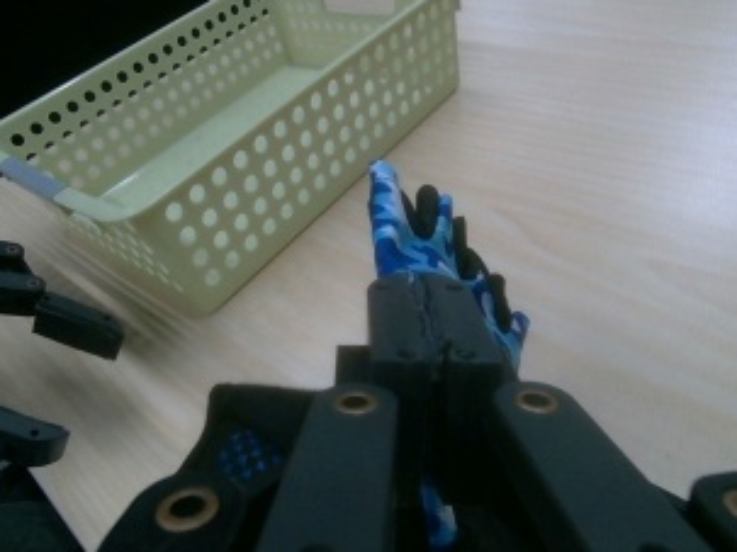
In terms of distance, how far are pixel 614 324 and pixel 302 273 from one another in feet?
0.544

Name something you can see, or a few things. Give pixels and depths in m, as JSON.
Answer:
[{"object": "pale yellow perforated basket", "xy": [215, 122], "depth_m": 0.463}]

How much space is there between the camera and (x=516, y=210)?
0.998 ft

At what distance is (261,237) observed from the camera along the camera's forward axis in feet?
0.996

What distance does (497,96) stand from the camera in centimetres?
39.3

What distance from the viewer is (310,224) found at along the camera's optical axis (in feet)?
1.104

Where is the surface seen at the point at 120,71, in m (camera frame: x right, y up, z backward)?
(-0.191, 0.158, -0.405)

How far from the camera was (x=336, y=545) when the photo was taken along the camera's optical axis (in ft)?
0.153

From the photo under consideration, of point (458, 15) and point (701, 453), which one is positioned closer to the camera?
point (701, 453)

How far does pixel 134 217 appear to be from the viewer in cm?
23.5

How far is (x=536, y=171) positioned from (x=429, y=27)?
124mm

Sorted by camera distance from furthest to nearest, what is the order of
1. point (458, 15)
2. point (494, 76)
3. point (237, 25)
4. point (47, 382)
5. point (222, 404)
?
point (458, 15) > point (237, 25) > point (494, 76) > point (47, 382) > point (222, 404)

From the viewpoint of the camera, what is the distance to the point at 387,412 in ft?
0.219

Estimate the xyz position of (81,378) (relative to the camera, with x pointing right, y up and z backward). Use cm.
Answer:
(-15.9, -5.7, -29.0)

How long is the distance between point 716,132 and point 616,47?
0.129 meters

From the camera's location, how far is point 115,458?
0.814 feet

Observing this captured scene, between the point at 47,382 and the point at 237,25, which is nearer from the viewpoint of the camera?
the point at 47,382

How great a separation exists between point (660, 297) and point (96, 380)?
0.952ft
